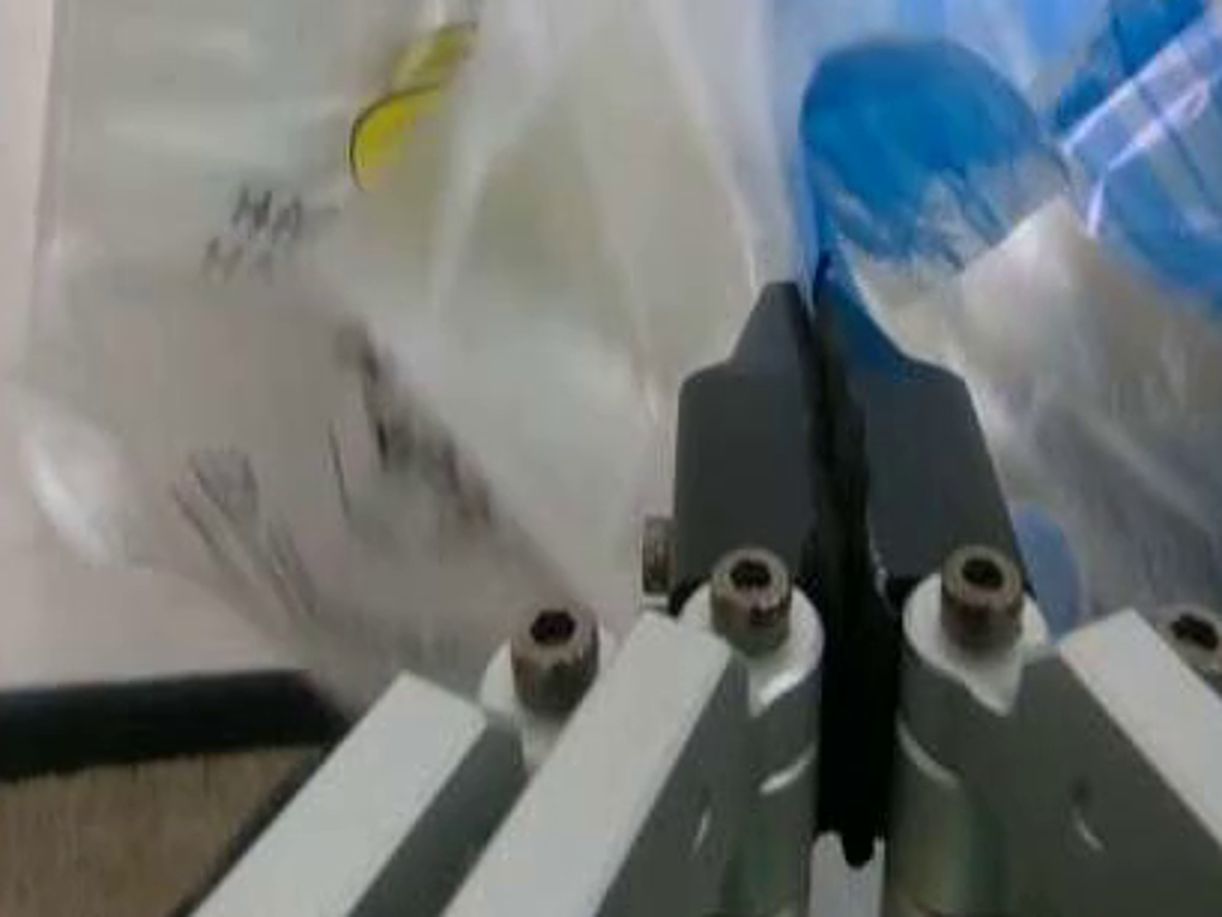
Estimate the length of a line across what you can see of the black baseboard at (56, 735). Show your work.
Real size ≈ 4.5 cm
Opposite edges: (51, 687), (60, 773)
Size in pixels = √((60 − 51)² + (773 − 687)²) = 86 px
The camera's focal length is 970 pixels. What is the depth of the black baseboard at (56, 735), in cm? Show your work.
Depth = focal length × real size ÷ size in pixels = 970 × 4.5 ÷ 86 = 50.8 cm
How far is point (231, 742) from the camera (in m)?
0.59
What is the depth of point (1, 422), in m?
0.44
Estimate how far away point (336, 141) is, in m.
0.41
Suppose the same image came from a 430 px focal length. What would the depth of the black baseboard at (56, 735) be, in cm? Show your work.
Depth = focal length × real size ÷ size in pixels = 430 × 4.5 ÷ 86 = 22.5 cm
